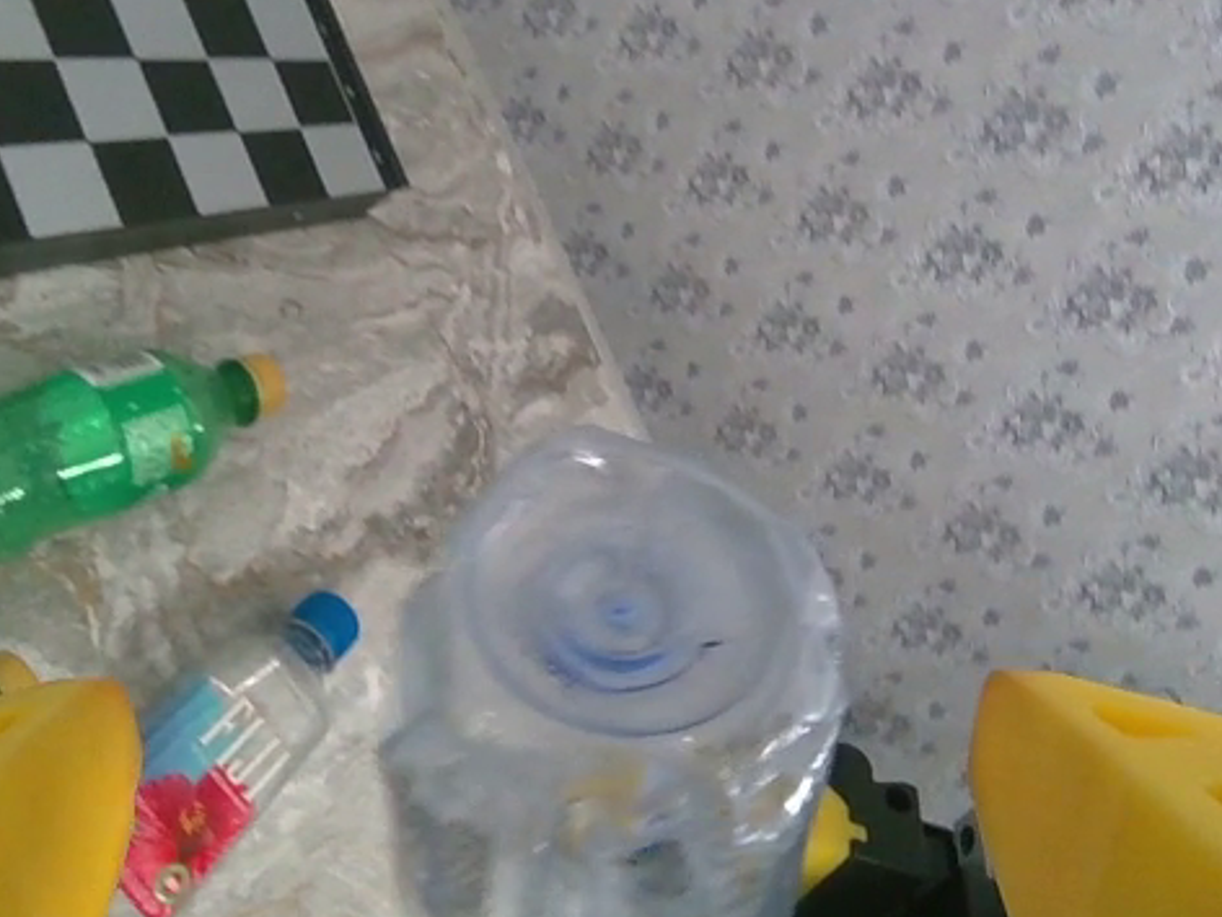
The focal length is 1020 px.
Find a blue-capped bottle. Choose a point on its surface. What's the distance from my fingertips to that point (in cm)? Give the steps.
Where the fingertips would meet: pixel (549, 733), depth ≈ 9.3 cm
Blue-capped bottle: pixel (239, 724), depth ≈ 38.2 cm
Forward = object depth - fingertip depth = 38.2 - 9.3 = 28.9 cm
Right of the fingertips ≈ -11.3 cm
Down from the fingertips ≈ 10.5 cm
Straight-line distance = √(forward² + right² + down²) = √(28.9² + (-11.3)² + 10.5²) = 32.8 cm
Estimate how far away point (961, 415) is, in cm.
65.9
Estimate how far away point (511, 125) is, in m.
0.808
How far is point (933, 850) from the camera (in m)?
0.213
